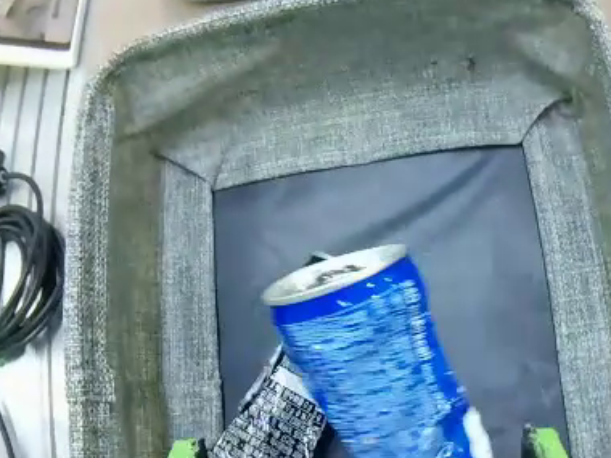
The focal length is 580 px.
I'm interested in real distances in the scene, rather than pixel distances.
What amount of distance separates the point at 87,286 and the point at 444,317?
0.155 metres

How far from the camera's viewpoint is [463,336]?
0.817 ft

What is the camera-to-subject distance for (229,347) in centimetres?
27.5

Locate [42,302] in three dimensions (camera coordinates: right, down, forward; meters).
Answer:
(-0.234, 0.061, 0.475)

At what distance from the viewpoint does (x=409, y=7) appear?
0.756ft

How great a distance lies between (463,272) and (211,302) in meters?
0.123

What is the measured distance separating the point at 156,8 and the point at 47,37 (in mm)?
267

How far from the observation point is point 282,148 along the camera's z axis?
29.5 centimetres

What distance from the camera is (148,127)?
0.278 m

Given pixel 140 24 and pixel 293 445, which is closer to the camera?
pixel 293 445

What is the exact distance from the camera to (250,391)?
254mm

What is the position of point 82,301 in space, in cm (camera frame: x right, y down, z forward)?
(-8.9, 2.7, 21.8)

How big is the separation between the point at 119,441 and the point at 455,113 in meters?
0.215

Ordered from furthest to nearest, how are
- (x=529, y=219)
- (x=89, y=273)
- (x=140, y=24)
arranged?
(x=140, y=24), (x=529, y=219), (x=89, y=273)

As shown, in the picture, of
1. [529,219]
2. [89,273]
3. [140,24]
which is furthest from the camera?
[140,24]

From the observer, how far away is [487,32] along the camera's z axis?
24.4 centimetres

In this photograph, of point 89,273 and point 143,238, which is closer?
point 89,273

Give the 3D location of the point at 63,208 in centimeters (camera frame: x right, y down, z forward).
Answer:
(-22.6, -2.3, 50.9)

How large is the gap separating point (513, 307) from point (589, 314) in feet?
0.115

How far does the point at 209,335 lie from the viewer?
0.910ft

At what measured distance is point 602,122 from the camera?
0.219 meters

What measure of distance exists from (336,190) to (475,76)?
0.089 m

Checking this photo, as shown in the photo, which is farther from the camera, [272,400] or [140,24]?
[140,24]
